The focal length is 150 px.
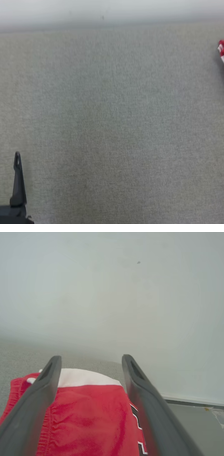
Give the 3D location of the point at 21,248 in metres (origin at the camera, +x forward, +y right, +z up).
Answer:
(0.315, -0.191, 0.202)

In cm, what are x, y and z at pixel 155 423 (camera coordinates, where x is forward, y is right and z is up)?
(6.4, 1.8, -3.4)

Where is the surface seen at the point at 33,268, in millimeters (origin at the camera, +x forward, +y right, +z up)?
(339, -177, 171)

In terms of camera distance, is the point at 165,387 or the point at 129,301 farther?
the point at 165,387

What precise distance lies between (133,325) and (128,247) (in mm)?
193

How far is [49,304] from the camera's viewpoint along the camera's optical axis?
1.279ft

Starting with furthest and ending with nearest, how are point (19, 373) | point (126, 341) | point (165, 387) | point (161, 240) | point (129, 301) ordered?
point (165, 387) → point (126, 341) → point (129, 301) → point (161, 240) → point (19, 373)

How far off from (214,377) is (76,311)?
592 millimetres

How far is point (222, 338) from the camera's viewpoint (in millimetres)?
522

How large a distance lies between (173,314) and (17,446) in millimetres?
470

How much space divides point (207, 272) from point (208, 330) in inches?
7.16

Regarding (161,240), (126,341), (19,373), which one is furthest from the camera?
(126,341)

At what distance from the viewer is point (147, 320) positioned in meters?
0.456

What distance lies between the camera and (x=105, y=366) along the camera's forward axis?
0.364 metres

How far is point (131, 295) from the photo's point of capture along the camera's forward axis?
1.342 ft

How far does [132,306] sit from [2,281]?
0.325 m

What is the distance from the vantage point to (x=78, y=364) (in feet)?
1.106

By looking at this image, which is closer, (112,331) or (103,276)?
(103,276)

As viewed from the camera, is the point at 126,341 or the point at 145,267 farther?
the point at 126,341

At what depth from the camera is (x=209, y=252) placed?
0.373 m

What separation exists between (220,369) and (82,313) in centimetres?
55.8

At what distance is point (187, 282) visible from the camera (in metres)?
0.406

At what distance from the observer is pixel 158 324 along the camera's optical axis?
0.469 m
